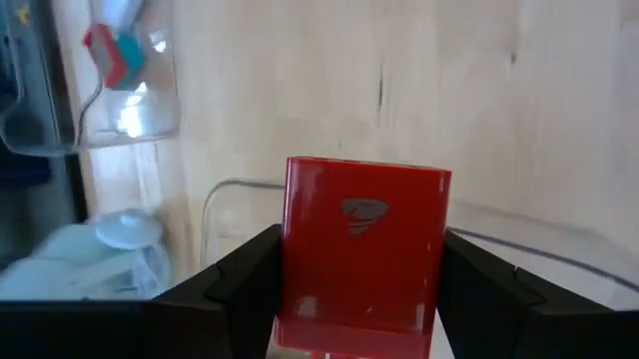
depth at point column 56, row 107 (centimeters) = 47.9
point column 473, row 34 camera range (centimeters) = 20.8
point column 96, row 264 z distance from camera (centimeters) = 34.5
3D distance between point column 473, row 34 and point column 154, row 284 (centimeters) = 41.6
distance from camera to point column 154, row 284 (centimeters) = 39.0
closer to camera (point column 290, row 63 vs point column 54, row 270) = point column 290, row 63
